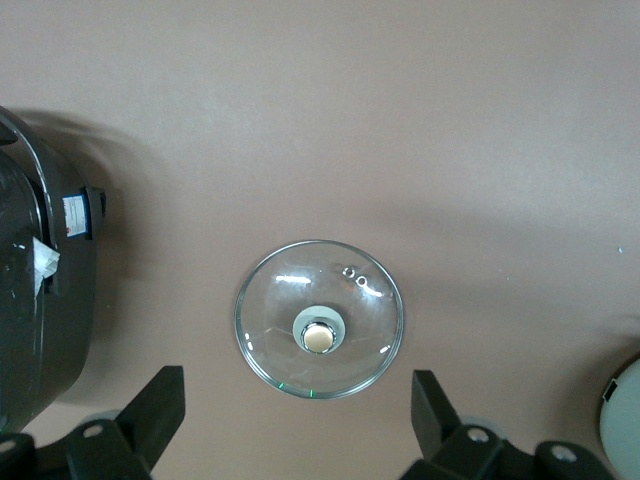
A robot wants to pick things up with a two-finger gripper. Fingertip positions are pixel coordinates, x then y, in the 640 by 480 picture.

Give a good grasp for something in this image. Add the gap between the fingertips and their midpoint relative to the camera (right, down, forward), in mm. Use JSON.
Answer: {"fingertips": [[308, 356], [323, 298]], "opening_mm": 85, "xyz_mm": [-10, 114, 527]}

